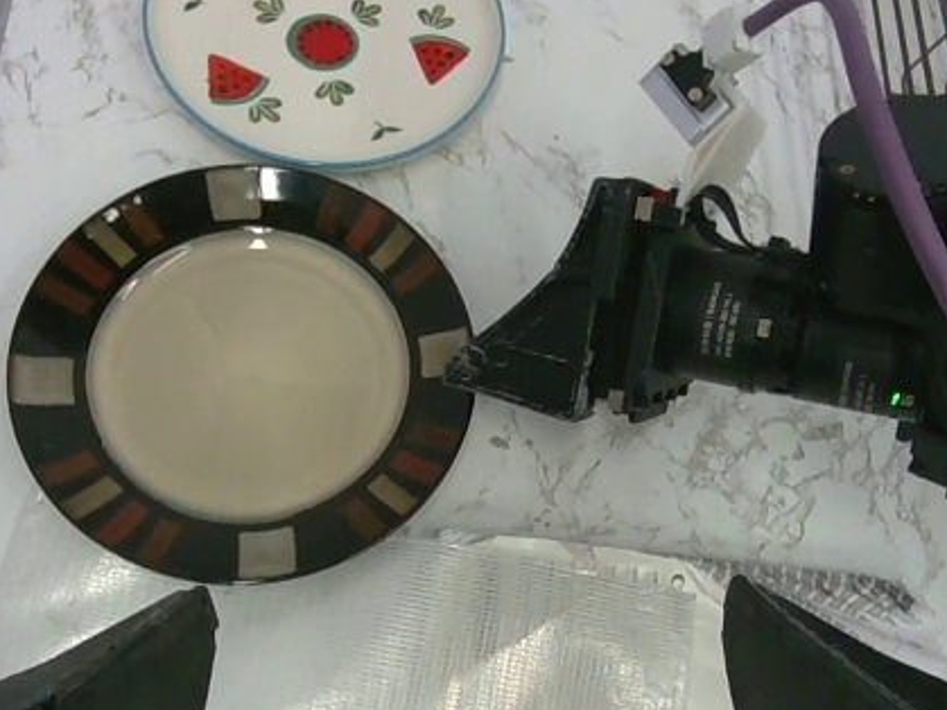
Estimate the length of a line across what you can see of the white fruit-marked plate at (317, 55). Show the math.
Physical size ~ 20.2 cm
Edges: (152, 55), (502, 55)
Size in pixels = 502 - 152 = 350 px
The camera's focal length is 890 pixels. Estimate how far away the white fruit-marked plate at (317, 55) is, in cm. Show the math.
Depth = focal length * physical size / size in pixels = 890 * 20.2 / 350 = 51.4 cm
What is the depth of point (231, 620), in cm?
41.4
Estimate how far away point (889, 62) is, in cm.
57.8
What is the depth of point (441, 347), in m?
0.453
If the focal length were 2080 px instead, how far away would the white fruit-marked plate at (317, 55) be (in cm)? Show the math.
Depth = focal length * physical size / size in pixels = 2080 * 20.2 / 350 = 120.0 cm
